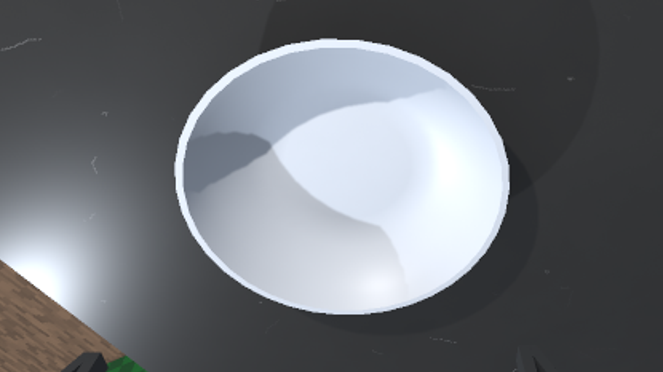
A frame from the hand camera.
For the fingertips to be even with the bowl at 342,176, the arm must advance 0.140 m.
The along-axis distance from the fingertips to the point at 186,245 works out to 0.141 m.
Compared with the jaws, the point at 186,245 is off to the left.
